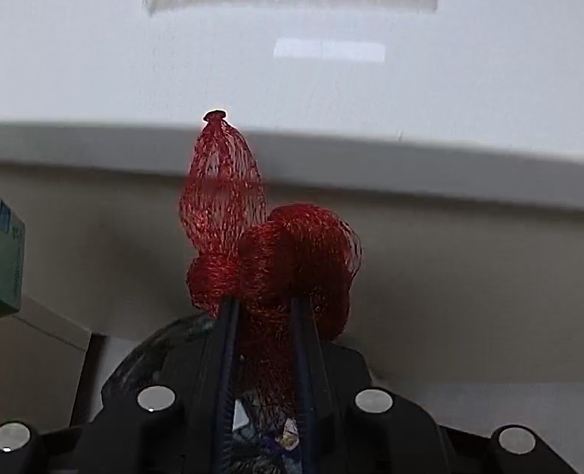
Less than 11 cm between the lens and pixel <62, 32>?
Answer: nope
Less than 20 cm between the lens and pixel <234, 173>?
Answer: yep
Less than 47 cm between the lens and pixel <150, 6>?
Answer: yep
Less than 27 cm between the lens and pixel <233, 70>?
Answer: yep
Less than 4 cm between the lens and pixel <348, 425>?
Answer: nope
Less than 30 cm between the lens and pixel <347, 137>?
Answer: yep
